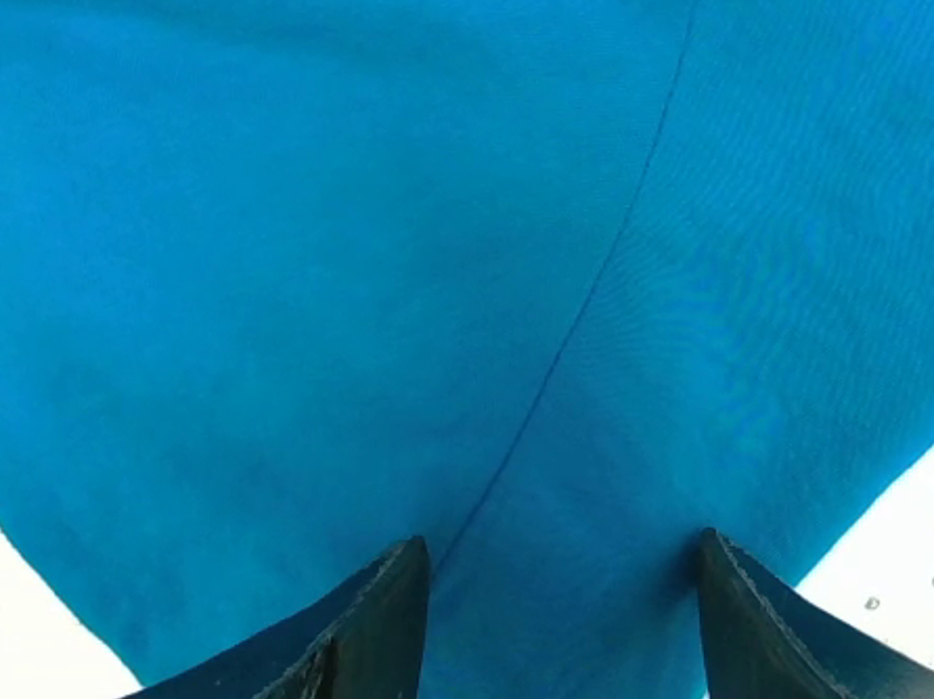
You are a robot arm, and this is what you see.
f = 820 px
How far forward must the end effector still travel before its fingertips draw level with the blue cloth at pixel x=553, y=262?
0.035m.

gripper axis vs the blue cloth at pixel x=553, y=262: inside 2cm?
No.

